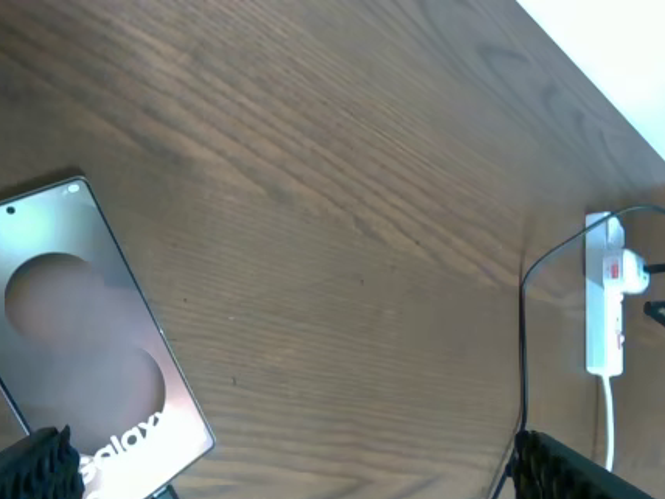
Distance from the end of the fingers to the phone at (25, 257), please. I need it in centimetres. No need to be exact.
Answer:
19 cm.
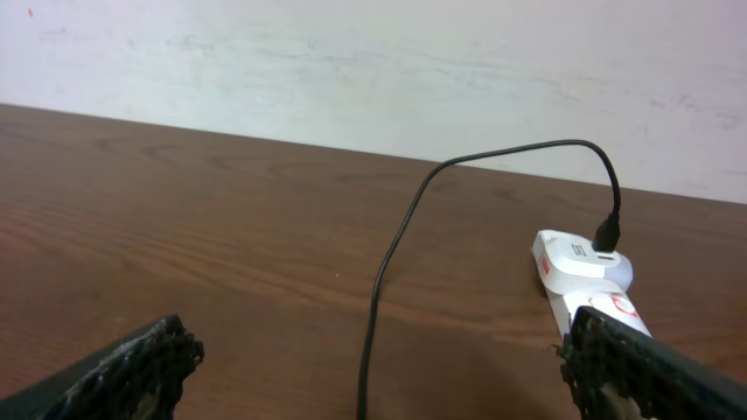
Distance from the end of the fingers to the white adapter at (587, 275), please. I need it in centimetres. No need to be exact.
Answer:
29 cm.
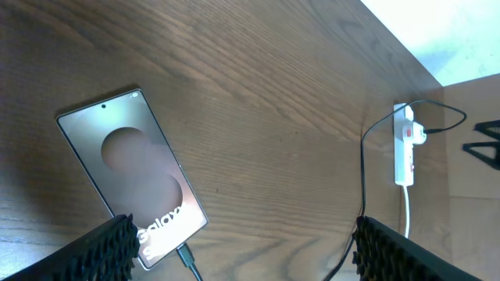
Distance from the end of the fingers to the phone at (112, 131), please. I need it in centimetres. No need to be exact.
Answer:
19 cm.
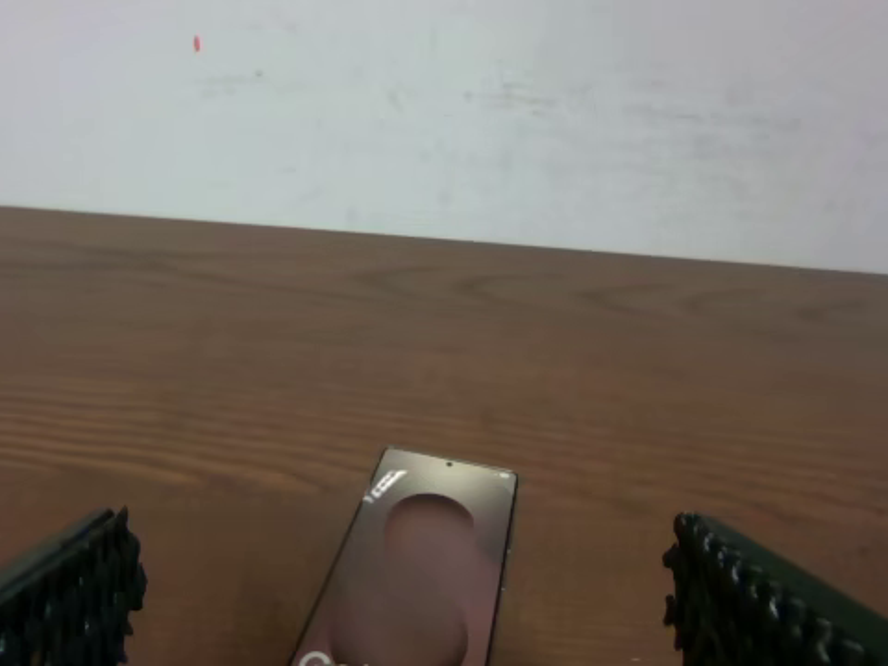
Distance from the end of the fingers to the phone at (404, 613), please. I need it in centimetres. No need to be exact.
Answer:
19 cm.
